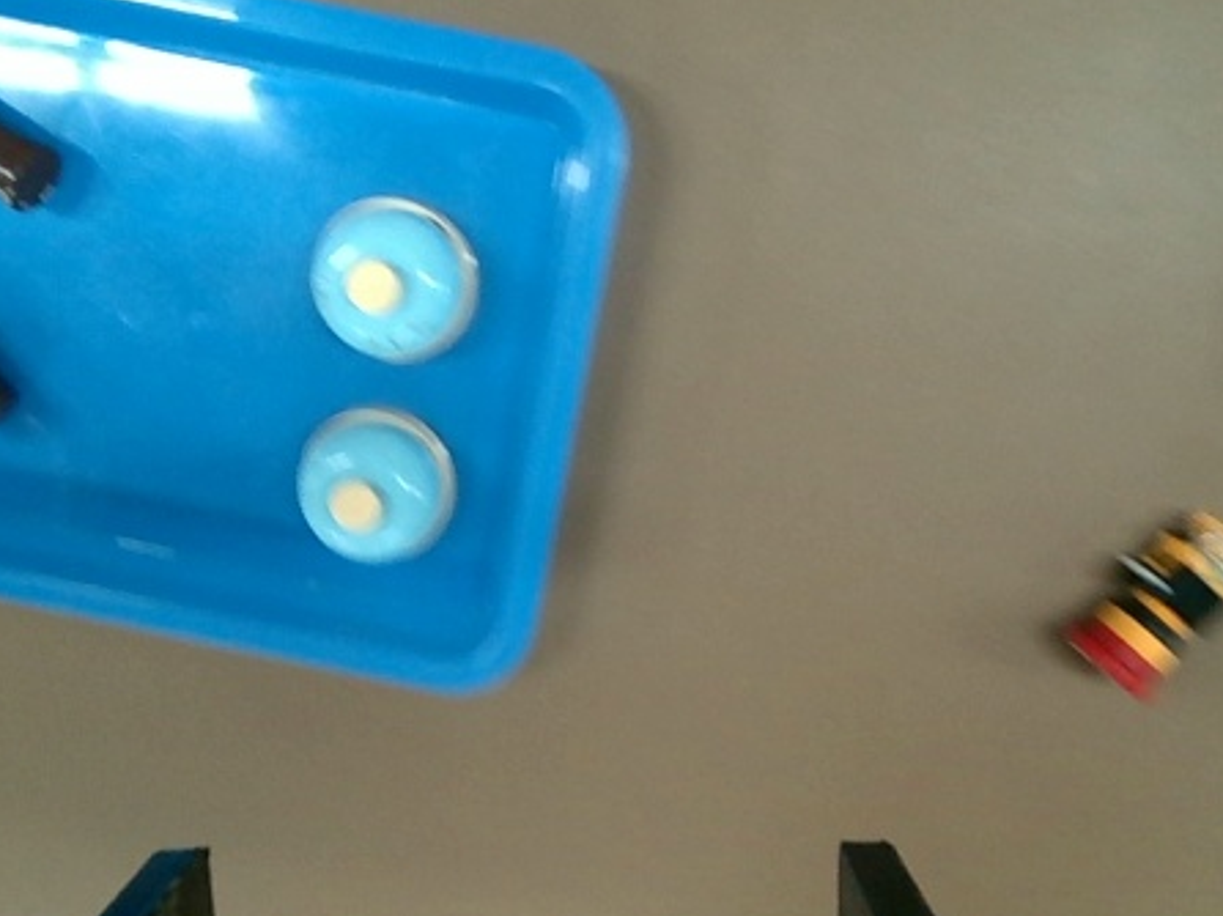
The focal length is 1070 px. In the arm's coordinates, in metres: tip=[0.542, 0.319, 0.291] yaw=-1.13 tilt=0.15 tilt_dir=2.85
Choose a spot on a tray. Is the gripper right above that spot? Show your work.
Tray: at (585, 314)
Spot straight below the gripper: (634, 457)
Gap right in the image ≈ -0.018 m
Gap up in the image ≈ 0.064 m
Image right, in the arm's axes = (cos(yaw), sin(yaw)) = (cos(-1.13), sin(-1.13)) = (0.427, -0.904)
Image up, in the arm's axes = (-sin(yaw), cos(yaw)) = (0.904, 0.427)
Move = gap right · image right + gap up · image up = -0.018 · (0.427, -0.904) + 0.064 · (0.904, 0.427) = (0.050, 0.044) m
New position = tip + move = (0.542, 0.319) + (0.050, 0.044) = (0.592, 0.363) m
Distance to move = √(0.050² + 0.044²) = 0.067 m
Lined up (within 0.02 m)? 0.067 ≥ 0.02, so no
